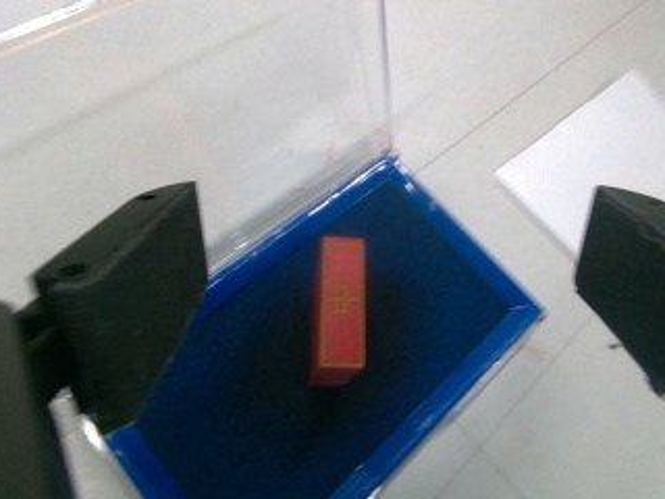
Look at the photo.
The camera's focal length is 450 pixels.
How far away from the viewer does the spot at [306, 296] sit?
1) 15.2 centimeters 2) 10.4 centimeters
-> 1
How far does the camera sit from the spot at [499, 28]?
1) 4.7 centimeters 2) 13.6 centimeters 3) 8.0 centimeters 4) 23.1 centimeters
-> 4
What distance separates the spot at [418, 267] from the camera?
1) 5.0 centimeters 2) 8.9 centimeters 3) 15.9 centimeters
-> 3
Tell me how far into the scene the spot at [250, 213] sits, measured from the camera.
1) 17.7 centimeters 2) 29.7 centimeters
-> 1
Give the depth of the spot at [246, 235] relative to the camera.
1) 29.3 centimeters 2) 49.9 centimeters 3) 17.3 centimeters
-> 3
